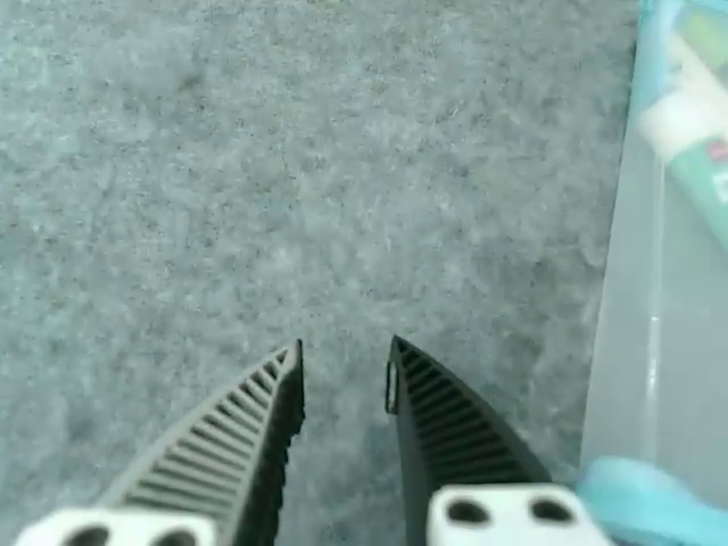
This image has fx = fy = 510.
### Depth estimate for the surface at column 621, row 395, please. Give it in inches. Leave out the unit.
6.3

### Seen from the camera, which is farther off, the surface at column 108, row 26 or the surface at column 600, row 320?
surface at column 108, row 26

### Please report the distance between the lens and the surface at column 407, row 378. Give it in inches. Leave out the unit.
4.5

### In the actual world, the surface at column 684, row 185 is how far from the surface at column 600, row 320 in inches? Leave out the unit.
2.7

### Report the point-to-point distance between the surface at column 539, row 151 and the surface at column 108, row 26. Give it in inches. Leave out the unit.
7.3

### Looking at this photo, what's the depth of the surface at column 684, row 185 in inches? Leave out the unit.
7.7

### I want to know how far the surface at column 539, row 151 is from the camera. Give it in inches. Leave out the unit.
7.9

